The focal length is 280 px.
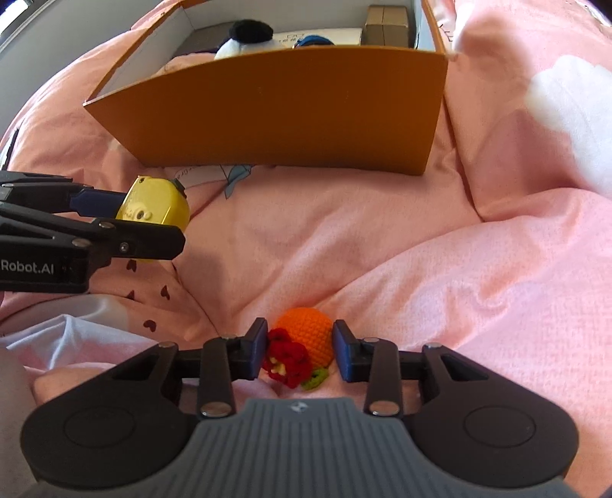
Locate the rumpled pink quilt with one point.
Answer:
[420, 249]

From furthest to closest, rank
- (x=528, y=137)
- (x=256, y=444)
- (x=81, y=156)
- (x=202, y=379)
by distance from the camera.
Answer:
(x=81, y=156)
(x=528, y=137)
(x=202, y=379)
(x=256, y=444)

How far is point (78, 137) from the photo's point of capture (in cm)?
22.5

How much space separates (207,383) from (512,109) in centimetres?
28.0

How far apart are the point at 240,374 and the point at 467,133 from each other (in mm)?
250

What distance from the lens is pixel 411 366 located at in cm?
8.5

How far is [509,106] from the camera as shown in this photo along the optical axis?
0.174 meters

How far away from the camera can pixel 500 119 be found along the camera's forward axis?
184 millimetres

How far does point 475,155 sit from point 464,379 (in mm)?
203

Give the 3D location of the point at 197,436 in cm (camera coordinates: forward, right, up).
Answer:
(4.8, -2.1, -3.5)

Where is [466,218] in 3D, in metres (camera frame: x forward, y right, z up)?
(0.188, 0.123, 0.032)

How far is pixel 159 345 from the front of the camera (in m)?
0.085

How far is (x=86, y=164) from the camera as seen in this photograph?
0.746 feet

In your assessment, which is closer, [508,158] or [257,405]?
[257,405]

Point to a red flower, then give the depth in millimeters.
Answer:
(288, 361), 123 millimeters

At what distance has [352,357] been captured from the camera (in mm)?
96

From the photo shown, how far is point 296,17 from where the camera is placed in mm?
269

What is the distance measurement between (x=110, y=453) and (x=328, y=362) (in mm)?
105

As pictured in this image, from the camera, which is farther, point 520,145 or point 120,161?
point 120,161
